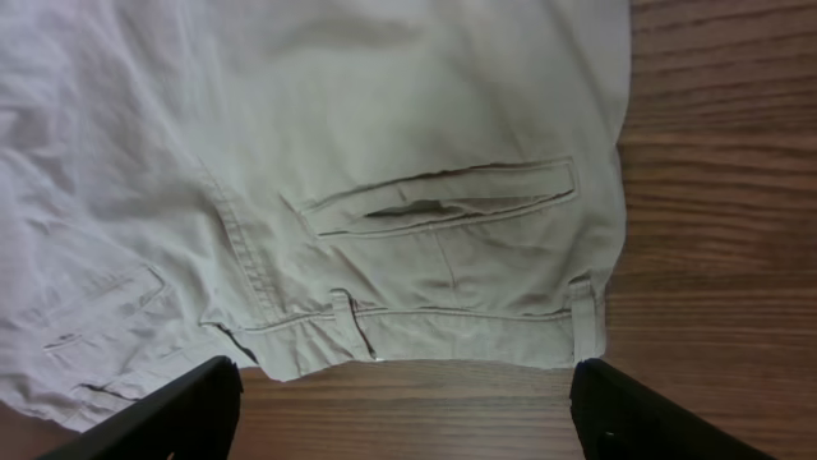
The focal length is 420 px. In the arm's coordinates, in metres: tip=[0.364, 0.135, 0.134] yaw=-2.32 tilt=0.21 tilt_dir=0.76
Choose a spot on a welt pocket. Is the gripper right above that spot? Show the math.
Welt pocket: pixel (492, 192)
Spot straight below the gripper: (461, 188)
Error right in the picture ~ 0.016 m
Error up in the picture ~ -0.001 m
Picture right, in the arm's axes = (cos(yaw), sin(yaw)) = (cos(-2.32), sin(-2.32)) = (-0.681, -0.732)
Picture up, in the arm's axes = (-sin(yaw), cos(yaw)) = (0.732, -0.681)
Move = error right * picture right + error up * picture up = 0.016 * (-0.681, -0.732) + (-0.001) * (0.732, -0.681) = (-0.012, -0.011) m
Target = tip + move = (0.364, 0.135) + (-0.012, -0.011) = (0.352, 0.124) m
Distance to move = sqrt((-0.012)**2 + (-0.011)**2) = 0.016 m
Lined up (within 0.02 m)? 0.016 < 0.02, so yes
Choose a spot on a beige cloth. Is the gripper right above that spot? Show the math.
Beige cloth: pixel (310, 176)
Spot straight below the gripper: (461, 188)
Error right in the picture ~ -0.087 m
Error up in the picture ~ 0.000 m
Picture right, in the arm's axes = (cos(yaw), sin(yaw)) = (cos(-2.32), sin(-2.32)) = (-0.681, -0.732)
Picture up, in the arm's axes = (-sin(yaw), cos(yaw)) = (0.732, -0.681)
Move = error right * picture right + error up * picture up = -0.087 * (-0.681, -0.732) + 0.000 * (0.732, -0.681) = (0.059, 0.064) m
Target = tip + move = (0.364, 0.135) + (0.059, 0.064) = (0.423, 0.199) m
Distance to move = sqrt(0.059**2 + 0.064**2) = 0.087 m
Lined up (within 0.02 m)? 0.087 >= 0.02, so no
